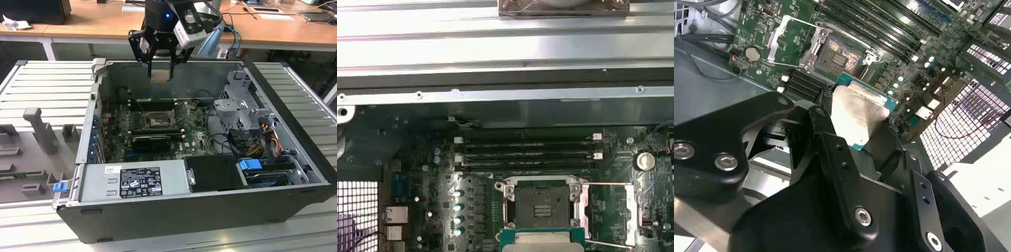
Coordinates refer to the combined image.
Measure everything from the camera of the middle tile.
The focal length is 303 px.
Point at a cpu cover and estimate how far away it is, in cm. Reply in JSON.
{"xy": [630, 214], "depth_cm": 32.7}
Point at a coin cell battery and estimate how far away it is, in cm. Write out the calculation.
Pixel: (646, 160)
Edge pixels: (633, 160), (655, 160)
Span in the image = 655 - 633 = 22 px
True span ≈ 2.3 cm
Distance from the camera = focal length × true span / span in the image = 303 × 2.3 / 22 = 31.7 cm
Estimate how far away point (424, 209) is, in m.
0.332
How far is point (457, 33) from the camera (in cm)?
37.3
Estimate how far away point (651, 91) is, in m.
0.187
